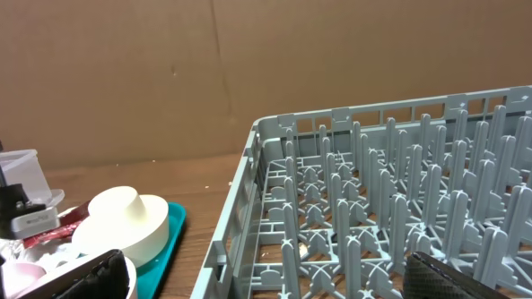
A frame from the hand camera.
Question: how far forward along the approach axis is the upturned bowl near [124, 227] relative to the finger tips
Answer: Roughly 8.0 in

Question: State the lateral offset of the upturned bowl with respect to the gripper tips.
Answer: 6.6 in to the left

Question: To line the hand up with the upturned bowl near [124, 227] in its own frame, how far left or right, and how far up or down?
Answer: 6.6 in to the left, 5.6 in down

